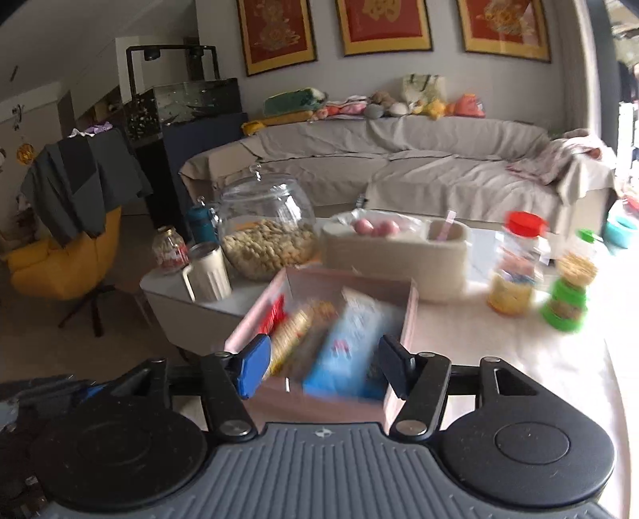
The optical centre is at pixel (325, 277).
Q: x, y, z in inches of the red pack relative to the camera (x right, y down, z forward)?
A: (-2.7, 2.4, 15.6)
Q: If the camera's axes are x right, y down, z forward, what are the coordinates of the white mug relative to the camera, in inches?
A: (-11.5, 0.6, 27.9)
